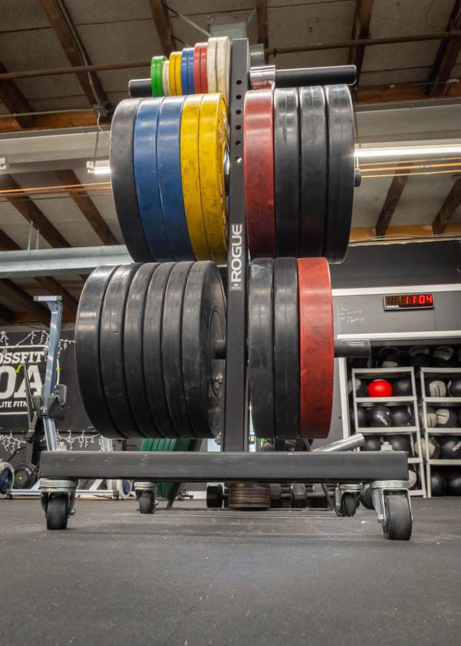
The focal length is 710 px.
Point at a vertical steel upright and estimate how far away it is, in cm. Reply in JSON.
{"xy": [235, 261], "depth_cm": 196.7}
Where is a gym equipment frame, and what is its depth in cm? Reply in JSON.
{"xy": [235, 387], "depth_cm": 188.2}
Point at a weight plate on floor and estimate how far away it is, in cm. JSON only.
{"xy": [286, 348], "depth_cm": 177.0}
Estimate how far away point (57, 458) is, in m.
1.831
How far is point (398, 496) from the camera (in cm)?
175.9
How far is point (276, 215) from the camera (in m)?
1.914
